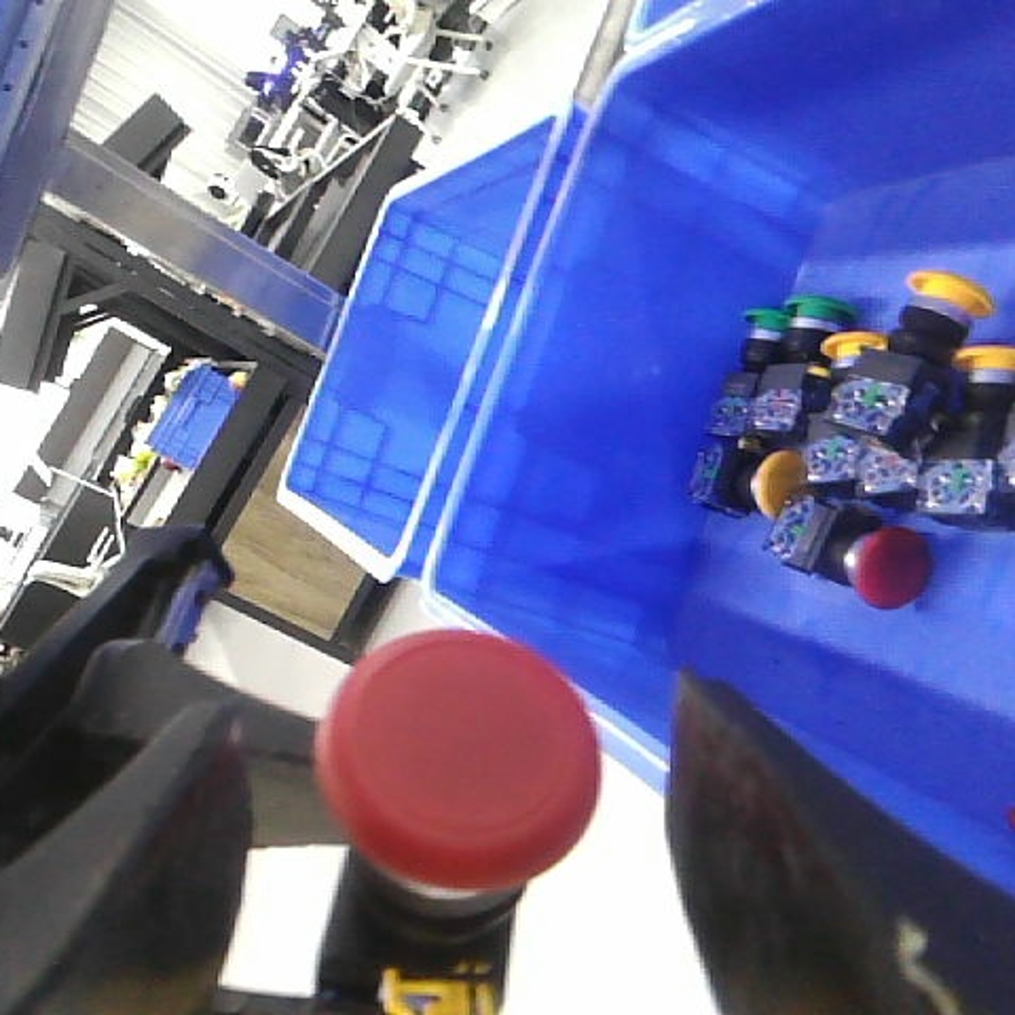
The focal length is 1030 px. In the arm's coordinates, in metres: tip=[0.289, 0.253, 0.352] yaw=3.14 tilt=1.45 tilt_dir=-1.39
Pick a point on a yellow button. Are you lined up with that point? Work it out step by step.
Yellow button: at (948, 288)
Going straight down, the gripper lands at: (522, 795)
Offset right in the picture ≈ 0.049 m
Offset up in the picture ≈ 0.339 m
Picture right, in the arm's axes = (cos(yaw), sin(yaw)) = (cos(3.14), sin(3.14)) = (-1.000, 0.002)
Picture up, in the arm's axes = (-sin(yaw), cos(yaw)) = (-0.002, -1.000)
Move = offset right * picture right + offset up * picture up = 0.049 * (-1.000, 0.002) + 0.339 * (-0.002, -1.000) = (-0.050, -0.339) m
Target = tip + move = (0.289, 0.253) + (-0.050, -0.339) = (0.239, -0.086) m
Length of the move = sqrt((-0.050)^2 + (-0.339)^2) = 0.343 m
Lined up (within 0.02 m)? 0.343 >= 0.02, so no
